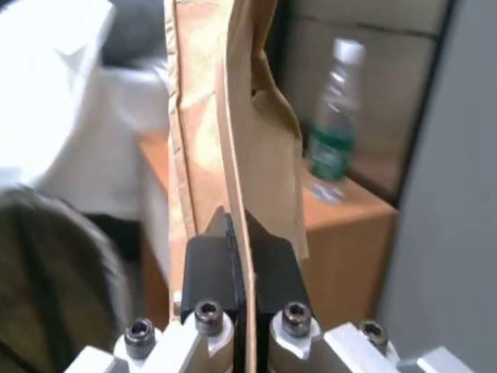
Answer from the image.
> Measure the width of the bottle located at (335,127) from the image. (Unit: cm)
Close to 5.8 centimetres.
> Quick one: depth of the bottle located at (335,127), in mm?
The camera is 507 millimetres from the bottle located at (335,127).
